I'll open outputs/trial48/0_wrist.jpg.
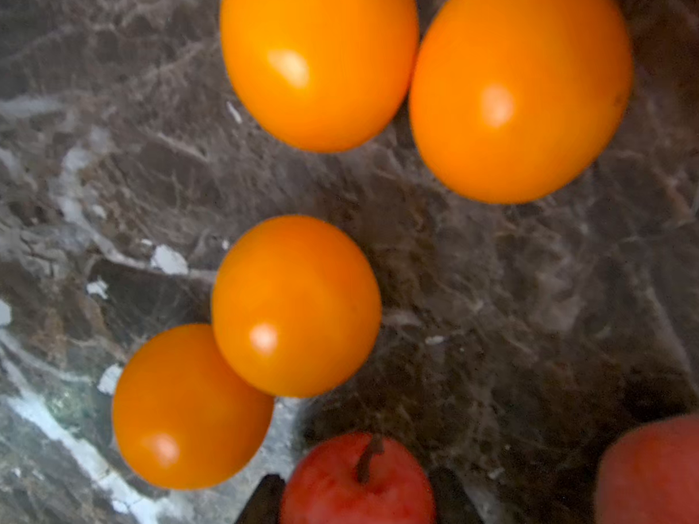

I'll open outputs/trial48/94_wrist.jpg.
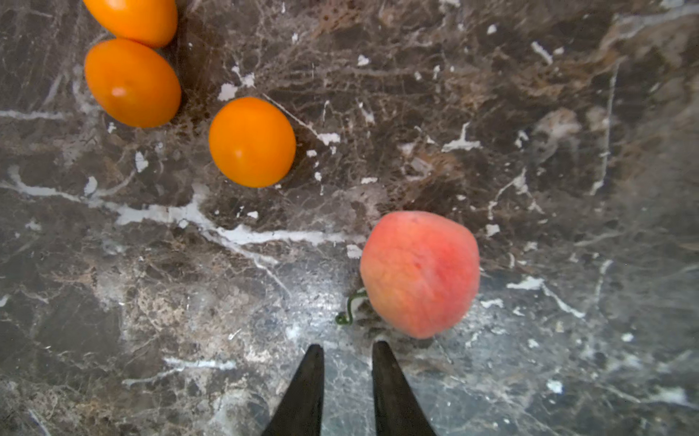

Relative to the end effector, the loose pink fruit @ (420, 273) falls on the right.
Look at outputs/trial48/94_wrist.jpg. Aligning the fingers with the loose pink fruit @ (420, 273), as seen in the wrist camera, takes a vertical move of 4.3 centimeters up.
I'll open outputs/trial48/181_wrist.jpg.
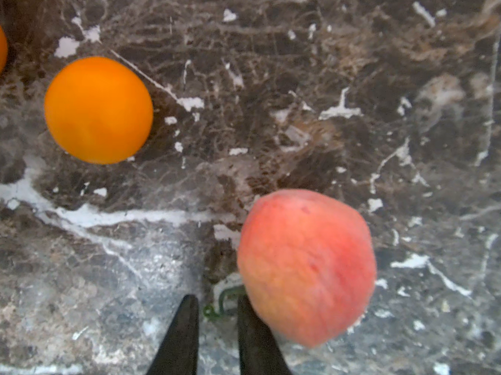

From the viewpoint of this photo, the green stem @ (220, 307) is 10.7 centimeters away.
